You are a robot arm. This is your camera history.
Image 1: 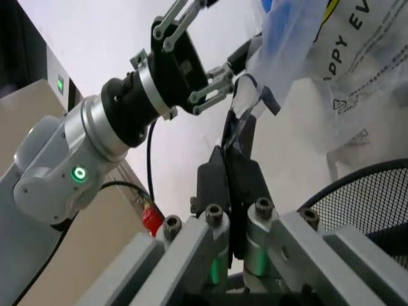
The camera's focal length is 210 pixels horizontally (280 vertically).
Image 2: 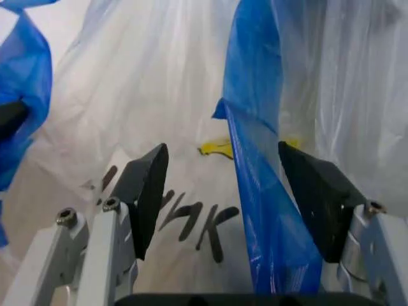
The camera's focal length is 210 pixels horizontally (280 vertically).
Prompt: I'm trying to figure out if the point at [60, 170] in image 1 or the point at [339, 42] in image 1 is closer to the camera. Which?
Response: The point at [60, 170] in image 1

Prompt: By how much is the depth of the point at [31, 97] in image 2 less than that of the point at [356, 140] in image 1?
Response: 27.7 centimetres

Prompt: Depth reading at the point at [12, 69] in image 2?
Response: 12.3 centimetres

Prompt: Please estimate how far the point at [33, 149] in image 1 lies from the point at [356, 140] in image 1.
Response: 53.2 centimetres

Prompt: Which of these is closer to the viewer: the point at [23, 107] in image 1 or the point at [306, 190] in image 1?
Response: The point at [306, 190] in image 1

